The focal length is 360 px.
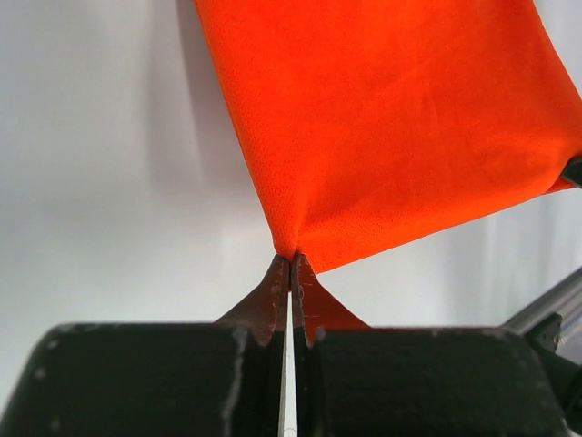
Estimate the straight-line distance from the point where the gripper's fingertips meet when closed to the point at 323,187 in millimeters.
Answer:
40

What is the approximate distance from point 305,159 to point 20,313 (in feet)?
0.481

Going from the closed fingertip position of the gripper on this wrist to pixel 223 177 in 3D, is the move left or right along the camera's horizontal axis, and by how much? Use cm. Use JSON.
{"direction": "left", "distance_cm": 3.7}

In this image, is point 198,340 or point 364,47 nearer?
point 198,340

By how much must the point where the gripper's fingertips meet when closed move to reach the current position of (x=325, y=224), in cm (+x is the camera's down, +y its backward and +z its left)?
(-1.4, -1.1, -1.6)

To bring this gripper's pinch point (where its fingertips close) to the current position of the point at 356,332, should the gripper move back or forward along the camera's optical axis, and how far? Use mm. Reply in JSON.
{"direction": "back", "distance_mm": 116}

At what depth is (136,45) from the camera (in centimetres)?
16.1

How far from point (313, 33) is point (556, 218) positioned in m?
0.437

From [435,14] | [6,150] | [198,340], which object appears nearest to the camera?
[198,340]

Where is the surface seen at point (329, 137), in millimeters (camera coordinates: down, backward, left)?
(-40, -182, -18)

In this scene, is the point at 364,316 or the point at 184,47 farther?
the point at 364,316

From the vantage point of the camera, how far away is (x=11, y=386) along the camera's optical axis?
0.532ft

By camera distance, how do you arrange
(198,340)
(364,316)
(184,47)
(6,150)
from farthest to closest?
1. (364,316)
2. (184,47)
3. (6,150)
4. (198,340)

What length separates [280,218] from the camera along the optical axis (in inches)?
5.84

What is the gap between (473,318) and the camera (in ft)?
1.269

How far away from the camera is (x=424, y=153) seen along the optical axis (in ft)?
0.668

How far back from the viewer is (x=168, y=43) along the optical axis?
0.552ft

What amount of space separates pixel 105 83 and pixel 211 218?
8.2cm

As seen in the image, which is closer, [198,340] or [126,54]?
[198,340]

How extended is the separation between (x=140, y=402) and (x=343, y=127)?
0.175 metres

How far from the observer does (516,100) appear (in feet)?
0.716

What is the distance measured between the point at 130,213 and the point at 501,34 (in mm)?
246

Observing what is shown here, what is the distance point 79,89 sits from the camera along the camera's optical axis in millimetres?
153

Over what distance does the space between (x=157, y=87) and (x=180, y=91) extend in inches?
0.43

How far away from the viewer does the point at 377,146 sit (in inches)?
7.67

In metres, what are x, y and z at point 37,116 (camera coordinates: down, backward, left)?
(-0.042, -0.147, 0.107)

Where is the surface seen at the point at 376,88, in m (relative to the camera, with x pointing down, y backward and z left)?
(-0.073, -0.201, -0.047)
